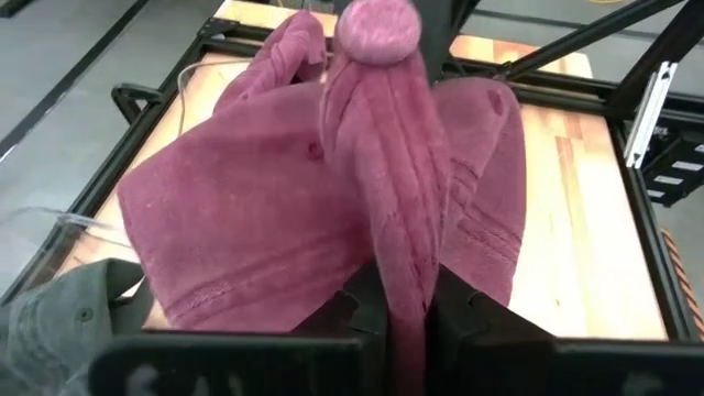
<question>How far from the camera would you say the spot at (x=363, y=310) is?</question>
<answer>65mm or so.</answer>
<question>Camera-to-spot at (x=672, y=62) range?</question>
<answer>About 505mm from the camera.</answer>
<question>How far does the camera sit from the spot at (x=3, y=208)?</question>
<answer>About 1368mm.</answer>
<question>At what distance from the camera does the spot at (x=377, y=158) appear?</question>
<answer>It's about 84mm away.</answer>
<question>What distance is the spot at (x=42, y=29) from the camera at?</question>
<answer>About 2005mm from the camera.</answer>
